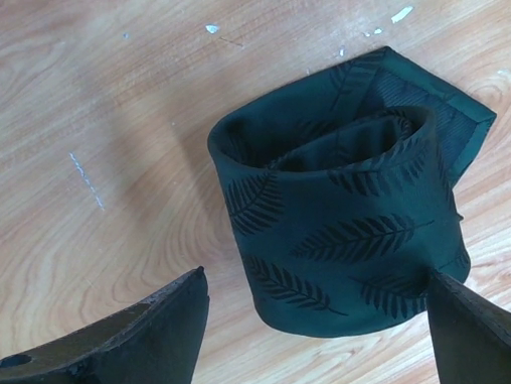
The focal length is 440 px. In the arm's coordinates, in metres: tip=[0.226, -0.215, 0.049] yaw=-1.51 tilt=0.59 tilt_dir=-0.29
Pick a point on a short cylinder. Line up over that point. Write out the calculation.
Short cylinder: pixel (340, 224)
Spot straight below the gripper: (317, 278)
Error right in the image ≈ 0.004 m
Error up in the image ≈ 0.025 m
Image right, in the arm's axes = (cos(yaw), sin(yaw)) = (cos(-1.51), sin(-1.51)) = (0.061, -0.998)
Image up, in the arm's axes = (-sin(yaw), cos(yaw)) = (0.998, 0.061)
Move = error right × image right + error up × image up = 0.004 × (0.061, -0.998) + 0.025 × (0.998, 0.061) = (0.025, -0.002) m
Goal = tip + move = (0.226, -0.215) + (0.025, -0.002) = (0.251, -0.217) m
Distance to move = √(0.025² + (-0.002)²) = 0.025 m
Lined up already (within 0.02 m)? 0.025 ≥ 0.02, so no
